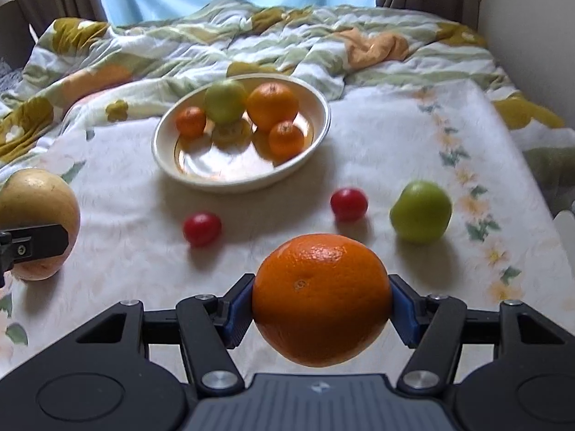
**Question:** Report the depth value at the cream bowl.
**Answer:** 28.6 centimetres

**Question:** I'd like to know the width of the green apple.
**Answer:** 4.7 centimetres

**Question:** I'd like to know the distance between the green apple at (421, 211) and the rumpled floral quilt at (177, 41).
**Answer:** 93.0 centimetres

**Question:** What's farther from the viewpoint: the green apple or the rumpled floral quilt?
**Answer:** the rumpled floral quilt

